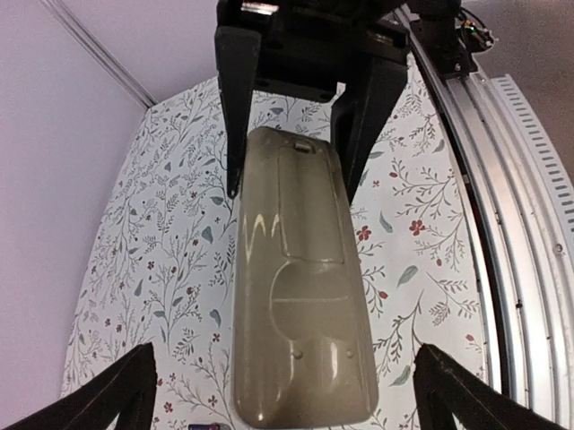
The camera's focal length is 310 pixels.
the surface at [502, 334] camera distance ... 9.2 inches
the surface at [261, 161] depth (from camera) ... 5.1 inches
the surface at [216, 98]–the surface at [482, 141] distance ... 21.5 inches
the surface at [367, 207] depth (from camera) ... 14.4 inches
the surface at [239, 408] camera depth ... 2.9 inches
